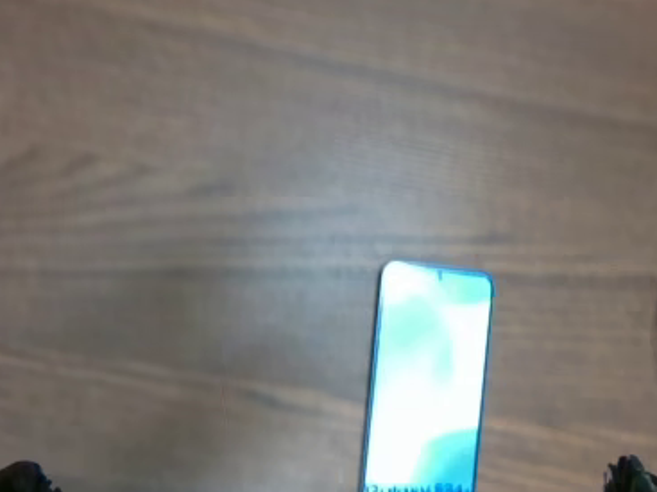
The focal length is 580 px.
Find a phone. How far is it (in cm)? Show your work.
Position in the image: (435, 299)
Endpoints: (371, 384), (482, 394)
Apparent size = √((482 − 371)² + (394 − 384)²) = 111 px
Actual size ≈ 7.3 cm
Distance = focal length × actual size / apparent size = 580 × 7.3 / 111 = 38.1 cm
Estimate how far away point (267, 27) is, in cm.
36.7
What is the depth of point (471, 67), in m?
0.39
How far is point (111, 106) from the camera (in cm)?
35.3
